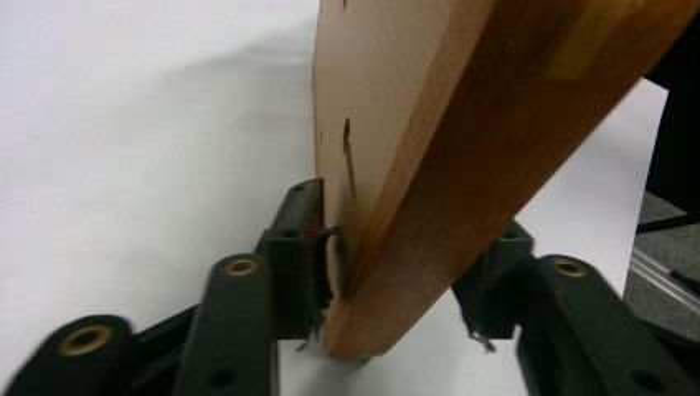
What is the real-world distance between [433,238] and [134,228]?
4.64 inches

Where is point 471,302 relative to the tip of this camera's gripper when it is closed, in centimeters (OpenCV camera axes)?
(1.7, 1.6, -3.5)

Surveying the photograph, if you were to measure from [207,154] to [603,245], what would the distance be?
0.636 ft

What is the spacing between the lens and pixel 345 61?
4.00 inches

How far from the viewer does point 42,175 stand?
5.45 inches

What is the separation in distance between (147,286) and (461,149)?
0.12 meters

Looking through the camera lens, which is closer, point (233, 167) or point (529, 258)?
point (529, 258)

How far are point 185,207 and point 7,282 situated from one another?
57 millimetres

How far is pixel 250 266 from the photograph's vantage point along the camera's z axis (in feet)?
0.23

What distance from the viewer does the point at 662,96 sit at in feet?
0.95

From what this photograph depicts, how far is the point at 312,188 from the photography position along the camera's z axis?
3.77 inches

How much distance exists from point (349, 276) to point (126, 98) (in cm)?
16.1

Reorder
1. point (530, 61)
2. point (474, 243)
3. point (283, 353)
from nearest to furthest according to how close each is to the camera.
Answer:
point (530, 61), point (474, 243), point (283, 353)

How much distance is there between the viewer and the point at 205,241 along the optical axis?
13.5 cm

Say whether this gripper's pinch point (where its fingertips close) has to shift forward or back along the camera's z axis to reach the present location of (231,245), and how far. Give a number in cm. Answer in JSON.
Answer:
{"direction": "forward", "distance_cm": 2.3}

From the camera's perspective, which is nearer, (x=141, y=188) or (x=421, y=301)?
(x=421, y=301)

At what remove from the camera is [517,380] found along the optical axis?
12.4cm

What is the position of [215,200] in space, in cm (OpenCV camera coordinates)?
(-5.6, 0.1, 14.7)

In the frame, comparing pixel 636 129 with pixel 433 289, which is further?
pixel 636 129

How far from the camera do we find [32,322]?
0.11m

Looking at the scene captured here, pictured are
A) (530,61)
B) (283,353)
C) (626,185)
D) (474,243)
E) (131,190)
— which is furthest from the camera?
(626,185)

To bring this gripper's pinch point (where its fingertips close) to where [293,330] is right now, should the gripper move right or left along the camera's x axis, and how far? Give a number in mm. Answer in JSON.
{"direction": "left", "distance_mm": 22}

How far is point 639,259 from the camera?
999mm

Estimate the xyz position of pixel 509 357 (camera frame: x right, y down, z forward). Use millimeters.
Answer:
(58, 58, 129)

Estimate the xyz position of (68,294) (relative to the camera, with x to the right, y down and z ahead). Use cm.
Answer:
(-9.0, 3.1, 11.4)

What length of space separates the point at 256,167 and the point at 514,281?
12.1 centimetres

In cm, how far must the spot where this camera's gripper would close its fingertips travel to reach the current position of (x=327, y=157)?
2.9
